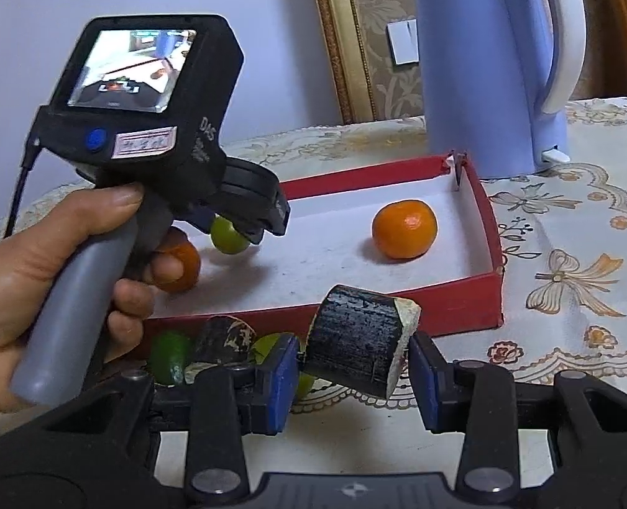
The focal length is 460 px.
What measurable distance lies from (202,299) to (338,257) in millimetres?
104

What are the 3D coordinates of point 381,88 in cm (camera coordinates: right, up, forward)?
(13.7, 34.4, 91.4)

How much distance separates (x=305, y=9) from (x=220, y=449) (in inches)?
40.56

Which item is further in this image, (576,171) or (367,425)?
(576,171)

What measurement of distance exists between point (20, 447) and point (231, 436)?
3.6 cm

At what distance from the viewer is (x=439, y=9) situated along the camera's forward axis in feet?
1.192

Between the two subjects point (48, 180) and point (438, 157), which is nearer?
point (438, 157)

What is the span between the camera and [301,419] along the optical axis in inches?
8.48

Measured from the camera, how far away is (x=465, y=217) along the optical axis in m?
0.337

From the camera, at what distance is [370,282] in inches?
11.86

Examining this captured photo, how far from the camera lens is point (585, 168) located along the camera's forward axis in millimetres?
377

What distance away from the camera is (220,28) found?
0.188m

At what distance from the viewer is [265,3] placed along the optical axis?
923 mm

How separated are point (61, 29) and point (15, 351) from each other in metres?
1.113

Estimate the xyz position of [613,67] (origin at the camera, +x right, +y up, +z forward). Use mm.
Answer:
(671, 421, 830)

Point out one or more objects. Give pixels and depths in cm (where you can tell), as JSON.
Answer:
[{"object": "orange", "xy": [189, 272]}, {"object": "tray", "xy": [486, 279], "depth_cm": 21.8}, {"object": "blue kettle", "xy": [489, 56], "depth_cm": 35.6}, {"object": "green fruit", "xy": [228, 234]}]

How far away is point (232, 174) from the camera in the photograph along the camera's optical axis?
226mm

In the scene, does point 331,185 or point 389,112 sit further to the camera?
point 389,112
